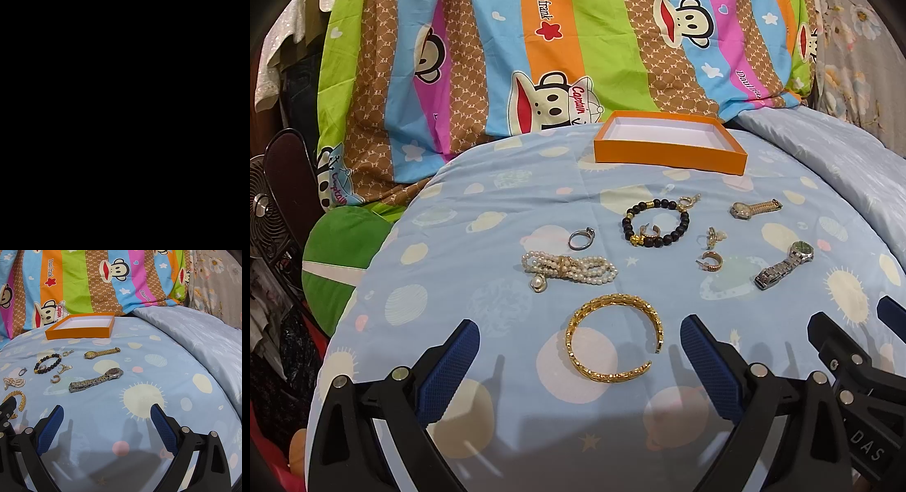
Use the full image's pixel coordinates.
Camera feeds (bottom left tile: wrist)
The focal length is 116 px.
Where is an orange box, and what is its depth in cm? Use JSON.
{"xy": [79, 331], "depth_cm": 30.3}
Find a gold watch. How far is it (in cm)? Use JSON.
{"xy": [102, 353], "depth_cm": 24.7}
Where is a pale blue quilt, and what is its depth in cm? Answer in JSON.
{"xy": [200, 334], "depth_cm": 28.8}
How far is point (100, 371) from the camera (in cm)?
20.7
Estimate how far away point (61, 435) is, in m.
0.123
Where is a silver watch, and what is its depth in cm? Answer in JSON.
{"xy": [96, 379], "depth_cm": 18.6}
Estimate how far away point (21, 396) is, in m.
0.165
